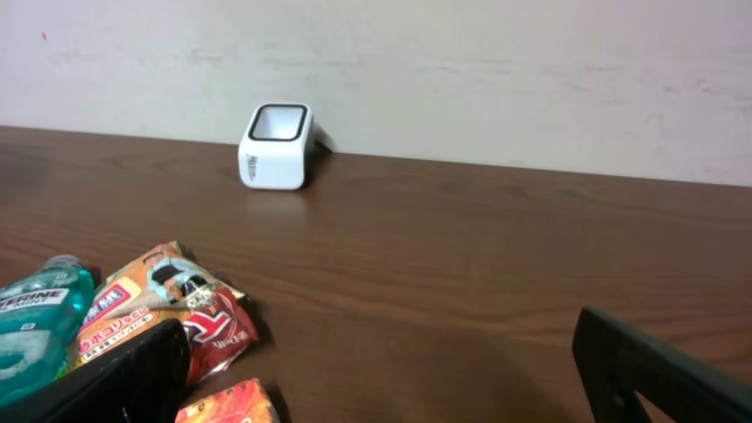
**Question:** How far past the fingertips, in the pointing direction, is the blue mouthwash bottle at (45, 301)? Report lengths in meters. Leave out the unit.
**Answer:** 0.134

**Question:** Should the TCP slide left or right to align with the blue mouthwash bottle at (45, 301)?
**Answer:** left

